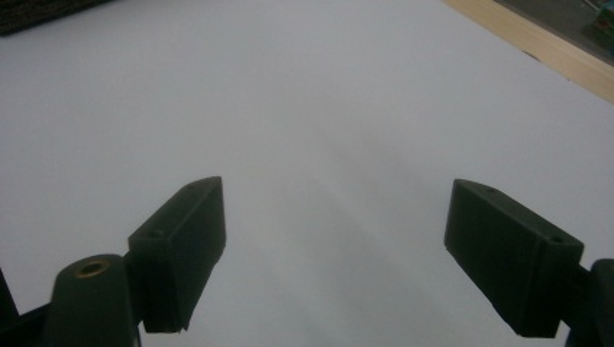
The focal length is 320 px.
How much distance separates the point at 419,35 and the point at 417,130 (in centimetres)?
13.8

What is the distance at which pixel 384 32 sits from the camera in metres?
0.352

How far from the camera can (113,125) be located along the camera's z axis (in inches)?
10.77

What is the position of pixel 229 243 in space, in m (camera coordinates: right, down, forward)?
(-0.055, 0.051, 0.226)

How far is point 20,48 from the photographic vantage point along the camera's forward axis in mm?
315

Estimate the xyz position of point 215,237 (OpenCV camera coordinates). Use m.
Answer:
(-0.026, 0.019, 0.091)

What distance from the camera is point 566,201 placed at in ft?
0.834

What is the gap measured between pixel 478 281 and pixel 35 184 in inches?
11.92

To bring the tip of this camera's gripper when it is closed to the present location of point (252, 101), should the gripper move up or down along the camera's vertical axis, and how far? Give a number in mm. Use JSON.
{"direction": "up", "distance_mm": 73}

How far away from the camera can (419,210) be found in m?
0.245

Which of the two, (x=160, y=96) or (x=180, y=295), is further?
(x=160, y=96)

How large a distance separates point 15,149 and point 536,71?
1.629 feet

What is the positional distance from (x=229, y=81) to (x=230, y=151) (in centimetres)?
8.1

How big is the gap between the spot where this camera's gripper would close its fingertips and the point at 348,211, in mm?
134

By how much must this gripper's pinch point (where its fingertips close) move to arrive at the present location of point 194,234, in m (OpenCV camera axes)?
(-0.036, 0.009, -0.035)

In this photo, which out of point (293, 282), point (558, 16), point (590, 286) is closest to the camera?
point (590, 286)

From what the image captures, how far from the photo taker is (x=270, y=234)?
0.231 m

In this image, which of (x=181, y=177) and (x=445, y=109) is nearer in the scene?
(x=181, y=177)

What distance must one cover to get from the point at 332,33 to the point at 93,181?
0.273m

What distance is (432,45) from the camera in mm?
344

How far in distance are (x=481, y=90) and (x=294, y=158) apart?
8.03 inches

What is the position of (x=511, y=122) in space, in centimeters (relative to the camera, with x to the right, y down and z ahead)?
(19.3, -4.8, 29.3)

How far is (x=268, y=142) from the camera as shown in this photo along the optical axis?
0.890 ft

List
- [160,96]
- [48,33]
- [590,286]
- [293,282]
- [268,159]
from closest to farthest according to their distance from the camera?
[590,286]
[293,282]
[268,159]
[160,96]
[48,33]

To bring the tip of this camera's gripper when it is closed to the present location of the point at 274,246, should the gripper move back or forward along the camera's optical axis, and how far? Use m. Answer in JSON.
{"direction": "forward", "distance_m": 0.114}

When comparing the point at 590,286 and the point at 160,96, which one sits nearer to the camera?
the point at 590,286

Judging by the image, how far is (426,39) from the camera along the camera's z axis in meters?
0.349
